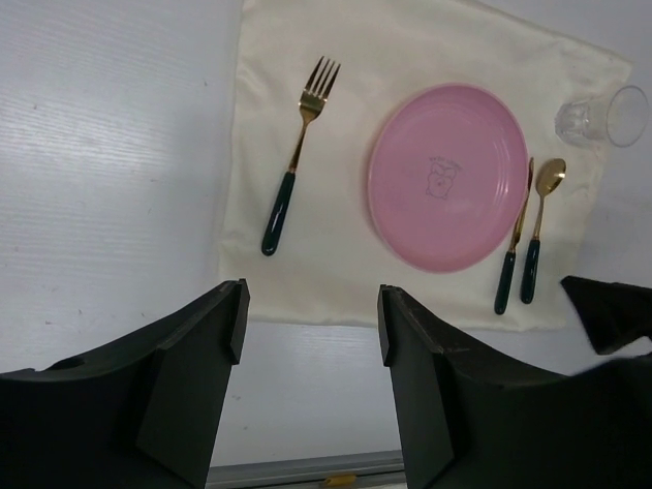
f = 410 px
pixel (470, 99) vs pixel (297, 28) nearer camera: Pixel (297, 28).
camera-to-pixel (407, 329) distance: 11 cm.
depth of pixel (347, 32): 38 cm.
